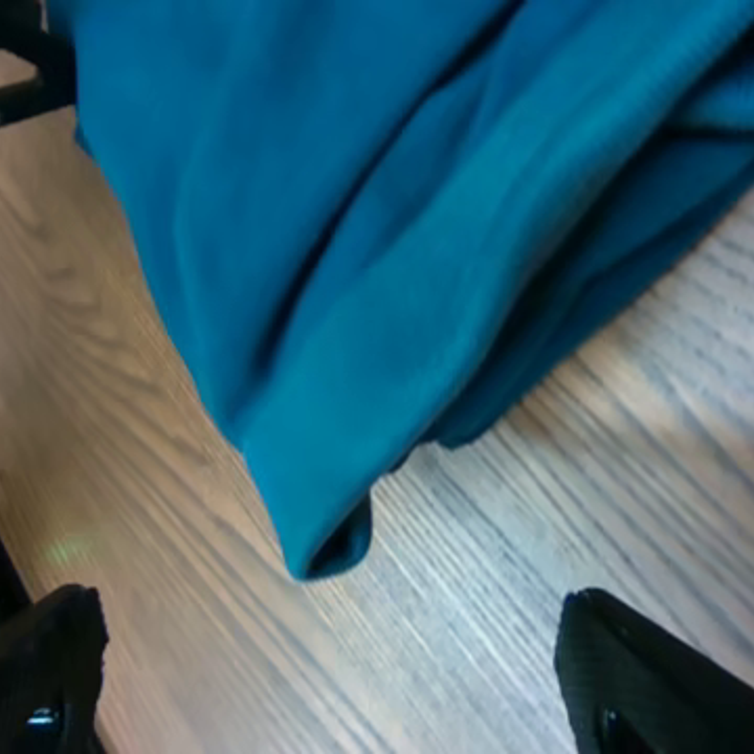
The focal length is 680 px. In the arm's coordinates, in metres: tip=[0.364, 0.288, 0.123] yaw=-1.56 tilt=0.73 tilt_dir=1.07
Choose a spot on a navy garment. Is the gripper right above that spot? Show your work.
Navy garment: at (415, 174)
Spot straight below the gripper: (606, 461)
Error right in the picture ≈ -0.026 m
Error up in the picture ≈ 0.074 m
Picture right, in the arm's axes = (cos(yaw), sin(yaw)) = (cos(-1.56), sin(-1.56)) = (0.011, -1.000)
Picture up, in the arm's axes = (-sin(yaw), cos(yaw)) = (1.000, 0.011)
Move = error right × picture right + error up × picture up = -0.026 × (0.011, -1.000) + 0.074 × (1.000, 0.011) = (0.074, 0.027) m
Target = tip + move = (0.364, 0.288) + (0.074, 0.027) = (0.438, 0.315) m
Length of the move = √(0.074² + 0.027²) = 0.079 m
Lined up (within 0.02 m)? 0.079 ≥ 0.02, so no
